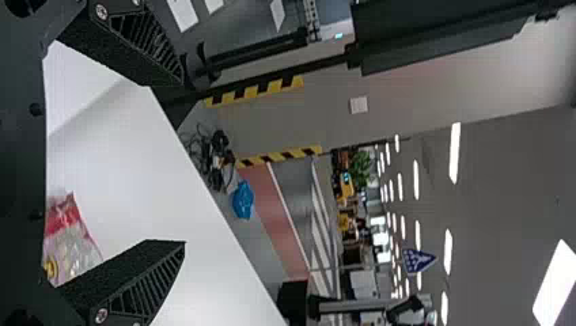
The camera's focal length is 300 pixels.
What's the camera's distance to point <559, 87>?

Approximately 2.11 meters

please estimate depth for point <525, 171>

Approximately 3.08 meters

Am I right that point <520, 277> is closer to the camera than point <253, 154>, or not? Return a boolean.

False

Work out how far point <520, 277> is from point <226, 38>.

Approximately 4.40 meters

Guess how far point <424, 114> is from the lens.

Approximately 2.28 meters

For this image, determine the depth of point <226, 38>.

Approximately 3.10 meters

